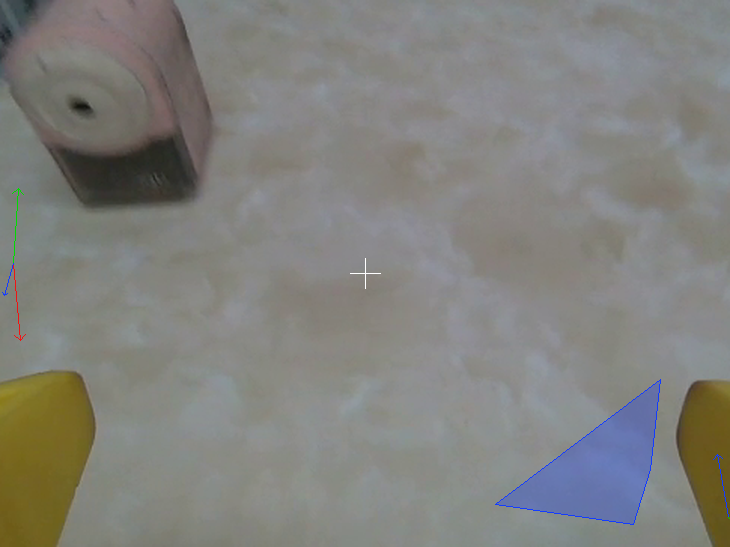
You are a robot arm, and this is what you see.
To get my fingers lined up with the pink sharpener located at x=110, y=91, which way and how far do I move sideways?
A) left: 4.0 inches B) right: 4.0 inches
A) left: 4.0 inches

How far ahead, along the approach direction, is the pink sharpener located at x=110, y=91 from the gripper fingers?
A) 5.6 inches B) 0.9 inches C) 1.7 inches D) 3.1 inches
A) 5.6 inches

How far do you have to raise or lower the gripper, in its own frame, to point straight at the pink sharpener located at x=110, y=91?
Up: 0.4 inches

